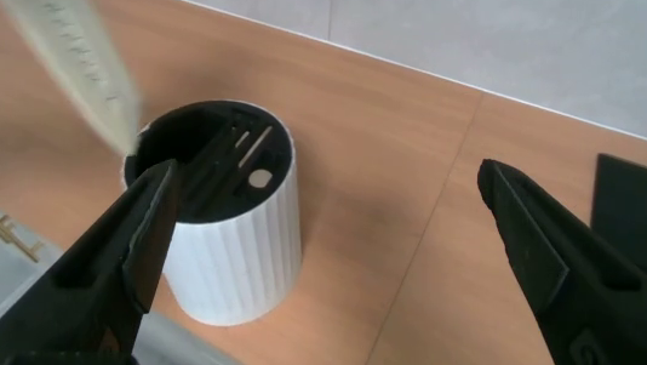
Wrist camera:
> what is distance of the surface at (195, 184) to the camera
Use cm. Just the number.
31.4
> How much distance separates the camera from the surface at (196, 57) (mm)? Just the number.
787
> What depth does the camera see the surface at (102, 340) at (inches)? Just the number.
2.7
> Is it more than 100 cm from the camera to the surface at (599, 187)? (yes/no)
no
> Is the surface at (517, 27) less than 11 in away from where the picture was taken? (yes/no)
no
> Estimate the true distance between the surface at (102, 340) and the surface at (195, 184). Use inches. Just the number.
10.0
